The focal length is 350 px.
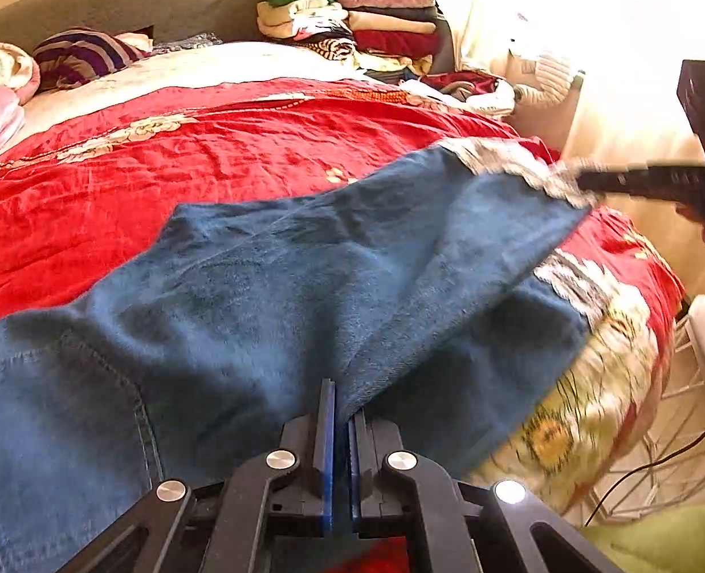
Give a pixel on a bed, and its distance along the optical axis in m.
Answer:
(252, 60), 0.969 m

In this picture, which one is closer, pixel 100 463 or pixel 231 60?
pixel 100 463

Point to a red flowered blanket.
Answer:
(171, 181)

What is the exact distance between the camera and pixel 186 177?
0.290 meters

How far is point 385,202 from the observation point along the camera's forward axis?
23.9 cm

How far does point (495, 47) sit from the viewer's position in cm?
142.5

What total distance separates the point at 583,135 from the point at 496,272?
1.579 metres

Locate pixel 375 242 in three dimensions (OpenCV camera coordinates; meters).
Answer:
(0.014, -0.027, 0.213)

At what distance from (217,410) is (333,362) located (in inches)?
2.09

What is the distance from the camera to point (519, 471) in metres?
0.153

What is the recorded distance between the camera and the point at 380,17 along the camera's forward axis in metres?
1.400

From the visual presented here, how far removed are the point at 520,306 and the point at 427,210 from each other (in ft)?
0.304

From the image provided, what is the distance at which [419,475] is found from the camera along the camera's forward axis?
0.072 m

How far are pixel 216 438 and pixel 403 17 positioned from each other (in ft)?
6.662

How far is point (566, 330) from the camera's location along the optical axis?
0.702 ft

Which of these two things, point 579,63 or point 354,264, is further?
point 579,63

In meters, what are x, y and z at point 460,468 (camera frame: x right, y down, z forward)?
(0.053, 0.086, 0.145)

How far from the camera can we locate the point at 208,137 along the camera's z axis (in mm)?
362

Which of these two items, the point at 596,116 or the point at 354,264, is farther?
the point at 596,116
